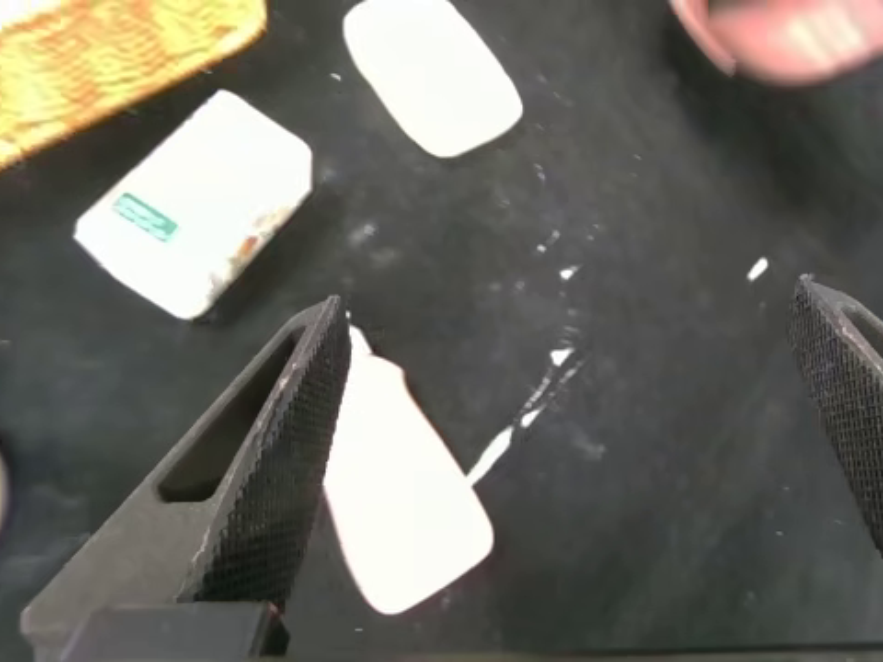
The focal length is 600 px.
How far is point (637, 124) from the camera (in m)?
0.36
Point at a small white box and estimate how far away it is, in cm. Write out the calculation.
Pixel: (186, 219)
Endpoints: (125, 284), (271, 121)
Span in the image = √((271 − 125)² + (284 − 121)²) = 219 px
Actual span ≈ 8.4 cm
Distance = focal length × actual span / span in the image = 600 × 8.4 / 219 = 23.0 cm
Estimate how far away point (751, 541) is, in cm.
30.4
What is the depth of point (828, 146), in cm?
41.6
